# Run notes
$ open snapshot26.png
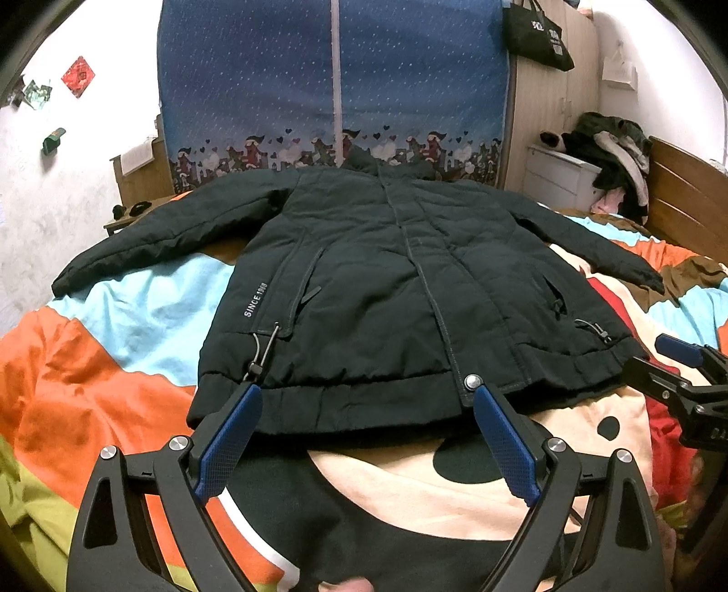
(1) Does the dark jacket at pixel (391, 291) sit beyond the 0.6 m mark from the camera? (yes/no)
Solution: No.
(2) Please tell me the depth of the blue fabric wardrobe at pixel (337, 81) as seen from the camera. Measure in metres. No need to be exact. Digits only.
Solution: 0.79
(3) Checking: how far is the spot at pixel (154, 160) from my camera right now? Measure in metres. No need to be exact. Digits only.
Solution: 0.95
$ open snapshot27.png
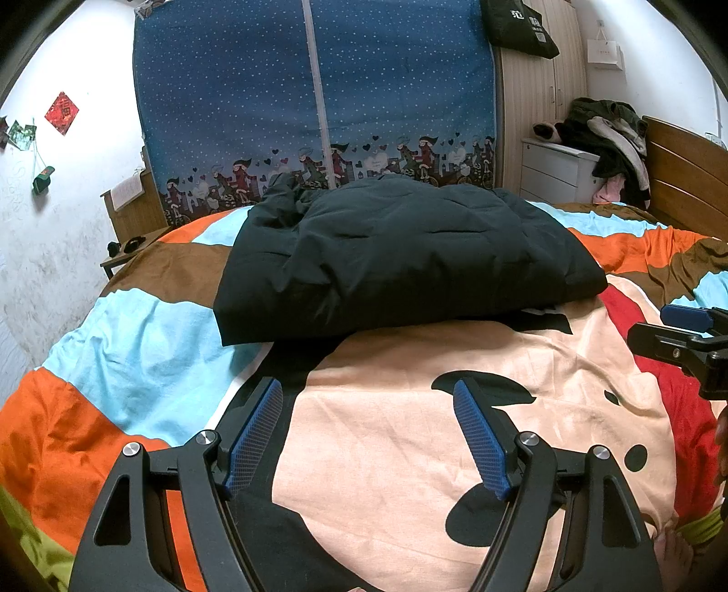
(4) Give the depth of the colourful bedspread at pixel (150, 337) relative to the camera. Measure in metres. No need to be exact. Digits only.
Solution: 0.30
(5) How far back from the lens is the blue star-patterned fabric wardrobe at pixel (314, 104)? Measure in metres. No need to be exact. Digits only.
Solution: 0.81
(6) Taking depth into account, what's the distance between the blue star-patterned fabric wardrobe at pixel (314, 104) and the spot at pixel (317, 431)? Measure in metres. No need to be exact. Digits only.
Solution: 1.03
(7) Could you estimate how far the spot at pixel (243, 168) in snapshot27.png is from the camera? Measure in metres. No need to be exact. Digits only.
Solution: 0.90
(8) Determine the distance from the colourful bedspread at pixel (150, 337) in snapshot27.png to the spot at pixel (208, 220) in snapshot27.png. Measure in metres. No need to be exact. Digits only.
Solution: 0.32
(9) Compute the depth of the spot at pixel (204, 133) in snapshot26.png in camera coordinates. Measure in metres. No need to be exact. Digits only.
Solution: 0.84
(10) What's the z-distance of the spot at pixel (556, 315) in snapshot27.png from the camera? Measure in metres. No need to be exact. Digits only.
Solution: 0.31
